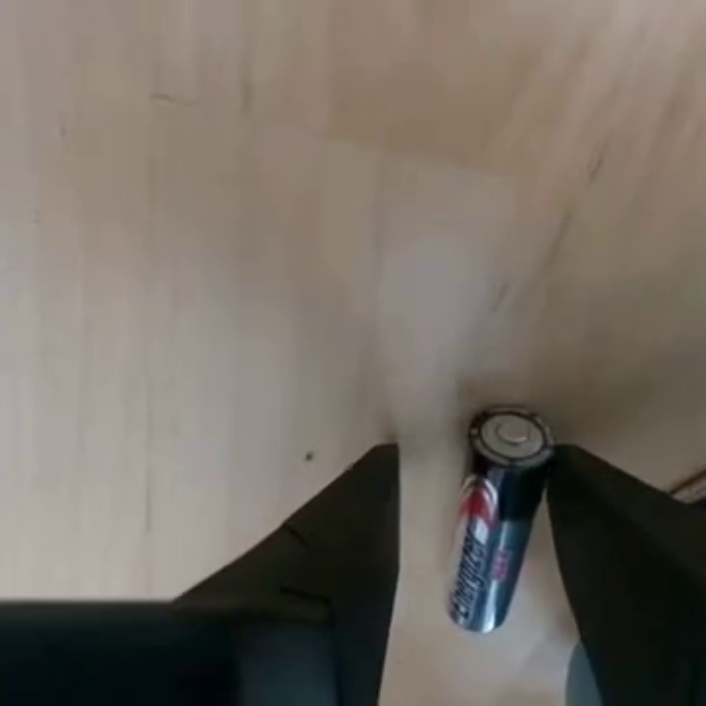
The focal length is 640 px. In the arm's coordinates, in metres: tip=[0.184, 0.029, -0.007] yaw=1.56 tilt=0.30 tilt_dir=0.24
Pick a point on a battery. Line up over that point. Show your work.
Battery: at (497, 520)
Where the gripper would land: (481, 465)
Offset right in the image ≈ 0.002 m
Offset up in the image ≈ -0.007 m
Image right, in the arm's axes = (cos(yaw), sin(yaw)) = (cos(1.56), sin(1.56)) = (0.011, 1.000)
Image up, in the arm's axes = (-sin(yaw), cos(yaw)) = (-1.000, 0.011)
Move = offset right × image right + offset up × image up = 0.002 × (0.011, 1.000) + (-0.007) × (-1.000, 0.011) = (0.007, 0.002) m
Goal = tip + move = (0.184, 0.029) + (0.007, 0.002) = (0.191, 0.031) m
Distance to move = √(0.007² + 0.002²) = 0.007 m
Lined up already (within 0.02 m)? 0.007 < 0.02, so yes
